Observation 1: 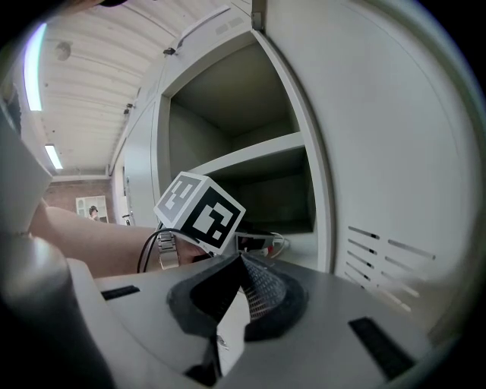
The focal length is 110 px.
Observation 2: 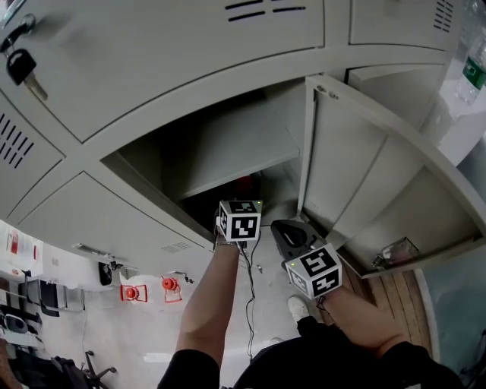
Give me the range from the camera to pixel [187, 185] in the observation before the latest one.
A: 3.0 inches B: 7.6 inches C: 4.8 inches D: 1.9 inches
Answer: C
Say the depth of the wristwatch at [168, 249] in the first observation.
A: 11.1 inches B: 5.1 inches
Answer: B
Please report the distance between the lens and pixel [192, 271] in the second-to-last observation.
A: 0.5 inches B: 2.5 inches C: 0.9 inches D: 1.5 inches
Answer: B
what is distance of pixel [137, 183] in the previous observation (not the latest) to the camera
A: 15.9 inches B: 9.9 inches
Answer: B
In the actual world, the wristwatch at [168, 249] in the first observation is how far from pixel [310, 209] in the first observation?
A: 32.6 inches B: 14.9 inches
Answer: B
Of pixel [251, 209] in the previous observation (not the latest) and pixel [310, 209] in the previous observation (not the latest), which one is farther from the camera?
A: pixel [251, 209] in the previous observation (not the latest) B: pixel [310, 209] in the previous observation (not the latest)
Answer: A
